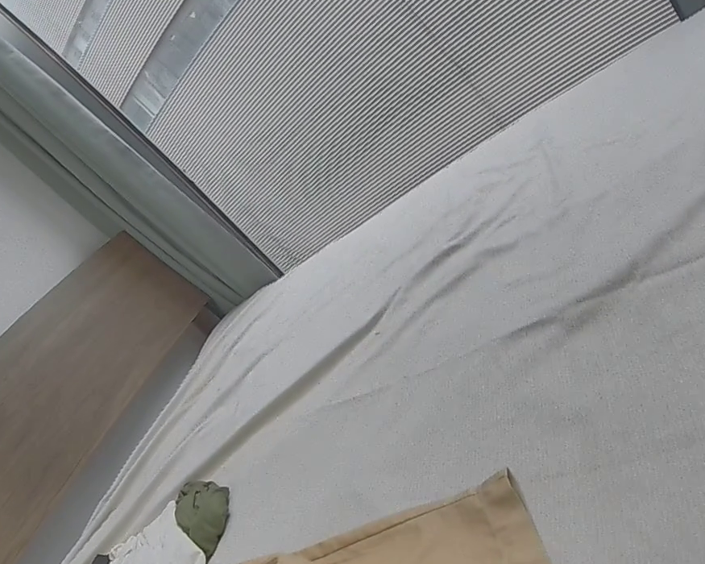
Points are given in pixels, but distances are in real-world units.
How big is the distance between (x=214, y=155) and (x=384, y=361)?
3.315ft

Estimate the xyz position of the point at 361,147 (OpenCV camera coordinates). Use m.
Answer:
(0.028, -0.360, 1.132)

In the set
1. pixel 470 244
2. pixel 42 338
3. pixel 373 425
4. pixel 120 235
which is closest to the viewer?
pixel 373 425

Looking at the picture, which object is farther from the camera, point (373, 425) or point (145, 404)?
point (145, 404)

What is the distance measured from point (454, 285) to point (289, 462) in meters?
0.288

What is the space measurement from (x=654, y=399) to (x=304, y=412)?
39.2 cm

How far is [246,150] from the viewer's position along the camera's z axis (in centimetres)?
121.7

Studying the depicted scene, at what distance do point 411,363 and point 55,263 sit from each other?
3.932 feet

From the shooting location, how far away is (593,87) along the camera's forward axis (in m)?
0.724

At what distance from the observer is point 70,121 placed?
1.067 meters

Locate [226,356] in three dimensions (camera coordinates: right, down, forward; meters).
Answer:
(-0.317, 0.182, 1.005)

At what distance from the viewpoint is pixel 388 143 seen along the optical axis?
1.109 metres

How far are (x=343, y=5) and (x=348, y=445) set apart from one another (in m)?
1.013

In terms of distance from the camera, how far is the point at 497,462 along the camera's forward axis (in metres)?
0.272

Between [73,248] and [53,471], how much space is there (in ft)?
2.400

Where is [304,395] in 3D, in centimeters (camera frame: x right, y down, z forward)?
(-6.4, 15.2, 55.0)

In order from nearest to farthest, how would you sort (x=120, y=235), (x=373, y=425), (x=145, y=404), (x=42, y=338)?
(x=373, y=425), (x=42, y=338), (x=145, y=404), (x=120, y=235)

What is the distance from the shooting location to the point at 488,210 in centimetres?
62.0

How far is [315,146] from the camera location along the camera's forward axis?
1.162 m

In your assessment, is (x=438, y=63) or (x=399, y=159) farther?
(x=399, y=159)

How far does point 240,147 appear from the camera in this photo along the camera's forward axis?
3.976 ft

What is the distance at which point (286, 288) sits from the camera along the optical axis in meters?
1.114

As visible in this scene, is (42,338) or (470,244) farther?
(42,338)
